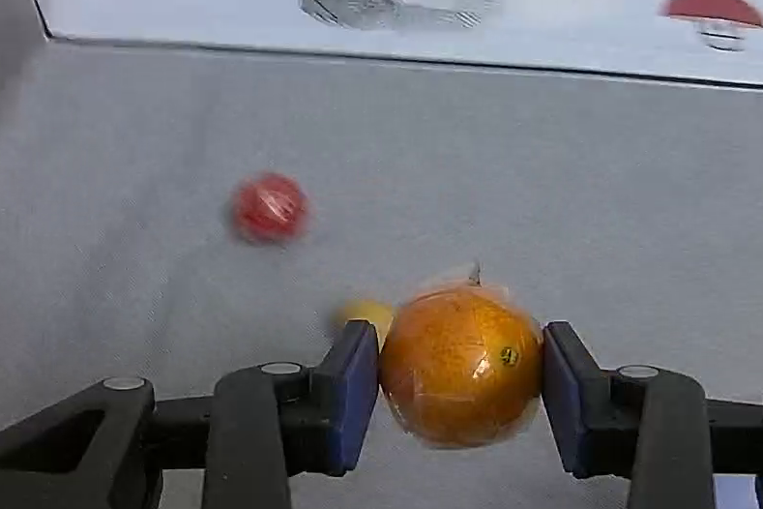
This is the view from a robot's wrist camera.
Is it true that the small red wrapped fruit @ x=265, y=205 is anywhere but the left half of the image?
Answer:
no
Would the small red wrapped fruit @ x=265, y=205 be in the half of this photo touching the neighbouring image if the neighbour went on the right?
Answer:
no
